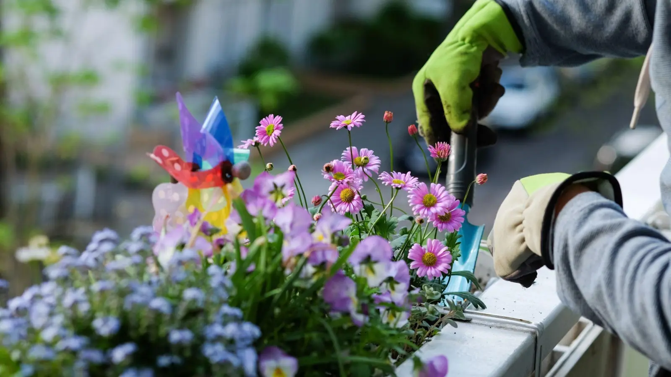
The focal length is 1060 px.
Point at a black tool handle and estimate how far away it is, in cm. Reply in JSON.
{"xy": [463, 159], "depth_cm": 129.3}
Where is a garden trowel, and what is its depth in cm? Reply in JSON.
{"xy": [460, 180], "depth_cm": 128.5}
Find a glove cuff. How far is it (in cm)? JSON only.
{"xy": [585, 179], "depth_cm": 99.4}
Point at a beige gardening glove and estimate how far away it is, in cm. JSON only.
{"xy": [537, 220], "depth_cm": 98.1}
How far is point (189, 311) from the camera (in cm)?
86.9
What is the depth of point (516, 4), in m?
1.295
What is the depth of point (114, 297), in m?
0.864
